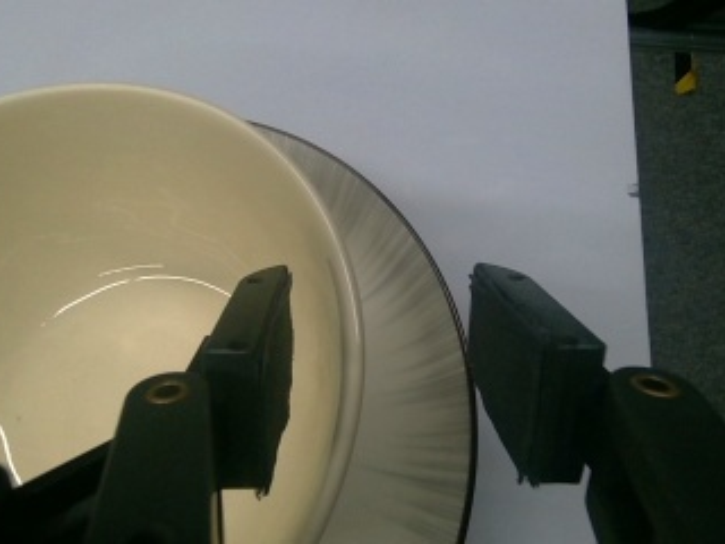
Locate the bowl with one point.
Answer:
(87, 307)
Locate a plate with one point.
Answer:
(415, 384)
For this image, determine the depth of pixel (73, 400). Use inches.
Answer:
5.8
